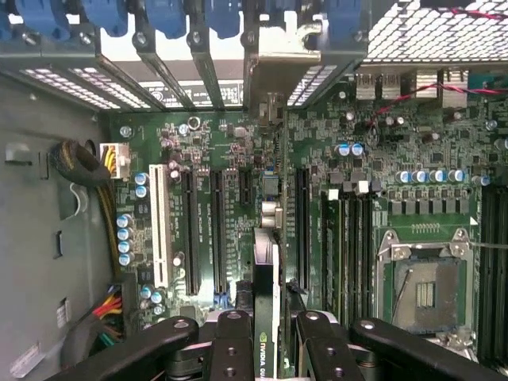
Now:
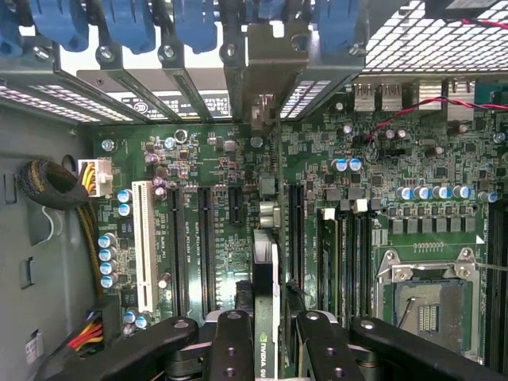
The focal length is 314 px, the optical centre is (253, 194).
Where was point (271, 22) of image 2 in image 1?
[285, 12]
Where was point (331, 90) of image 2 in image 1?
[336, 76]
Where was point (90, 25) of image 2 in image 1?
[128, 14]
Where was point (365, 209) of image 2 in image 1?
[366, 190]
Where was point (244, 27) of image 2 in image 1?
[262, 16]
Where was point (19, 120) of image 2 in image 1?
[51, 104]
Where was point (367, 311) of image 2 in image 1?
[368, 288]
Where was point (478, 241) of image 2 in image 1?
[471, 222]
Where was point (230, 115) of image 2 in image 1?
[240, 103]
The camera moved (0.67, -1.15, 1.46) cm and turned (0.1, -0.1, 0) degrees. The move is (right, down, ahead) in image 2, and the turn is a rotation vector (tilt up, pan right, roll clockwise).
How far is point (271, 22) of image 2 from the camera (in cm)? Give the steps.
In image 1: (285, 12)
Lens distortion: small
Corrected for the turn = (285, 12) rotated by (-0.1, 0.1, 0) degrees = (286, 13)
Parallax in x = 286 - 271 = 15 px
Pixels from centre = 286 - 253 = 33 px
Depth = (focal length * move right - pixels from centre * move ahead) / parallax = (314 * 0.67 - 33 * 1.46) / 15 = (210.38 - 48.18) / 15 = 162.2 / 15 = 10.8 cm
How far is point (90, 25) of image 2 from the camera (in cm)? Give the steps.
In image 1: (128, 14)
Lens distortion: small
Corrected for the turn = (128, 14) rotated by (-0.1, 0.1, 0) degrees = (129, 15)
Parallax in x = 129 - 90 = 39 px
Pixels from centre = 129 - 253 = -124 px
Depth = (focal length * move right - pixels from centre * move ahead) / parallax = (314 * 0.67 - (-124) * 1.46) / 39 = (210.38 - (-181.04)) / 39 = 391.42 / 39 = 10.0 cm
